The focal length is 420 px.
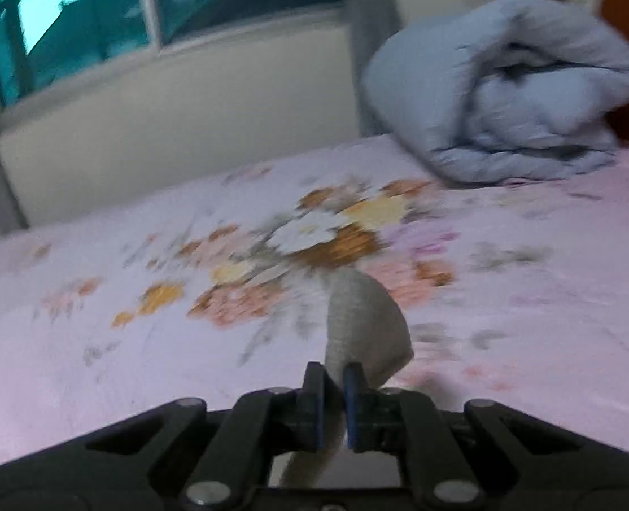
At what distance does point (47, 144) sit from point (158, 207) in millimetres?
979

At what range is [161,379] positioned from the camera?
16.61 inches

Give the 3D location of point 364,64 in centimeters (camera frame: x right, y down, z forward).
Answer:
(18.7, -75.0, 152.3)

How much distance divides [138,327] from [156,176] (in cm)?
123.2

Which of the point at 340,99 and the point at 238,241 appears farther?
the point at 340,99

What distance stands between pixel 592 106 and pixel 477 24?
273 millimetres

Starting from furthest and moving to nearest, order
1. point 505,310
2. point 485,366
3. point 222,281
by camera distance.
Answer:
1. point 222,281
2. point 505,310
3. point 485,366

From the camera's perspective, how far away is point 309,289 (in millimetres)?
526

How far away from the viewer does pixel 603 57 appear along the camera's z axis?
57.2 centimetres

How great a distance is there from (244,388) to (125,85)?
1.536m

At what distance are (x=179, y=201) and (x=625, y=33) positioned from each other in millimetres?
1131

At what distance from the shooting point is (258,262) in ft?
2.036

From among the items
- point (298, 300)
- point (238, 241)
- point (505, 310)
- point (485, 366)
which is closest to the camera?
point (485, 366)

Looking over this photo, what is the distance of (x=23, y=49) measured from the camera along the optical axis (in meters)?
1.395

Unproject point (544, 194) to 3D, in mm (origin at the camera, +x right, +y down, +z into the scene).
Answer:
(391, -109, 639)

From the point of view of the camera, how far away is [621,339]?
32.7 cm

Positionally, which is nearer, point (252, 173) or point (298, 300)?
point (298, 300)

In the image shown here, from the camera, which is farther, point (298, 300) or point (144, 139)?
point (144, 139)

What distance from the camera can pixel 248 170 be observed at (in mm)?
1132

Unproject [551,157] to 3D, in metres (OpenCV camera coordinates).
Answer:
(0.453, -0.194, 0.703)

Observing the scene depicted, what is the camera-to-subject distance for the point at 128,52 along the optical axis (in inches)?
58.65

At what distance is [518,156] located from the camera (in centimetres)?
70.1

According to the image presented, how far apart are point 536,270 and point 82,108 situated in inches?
67.83
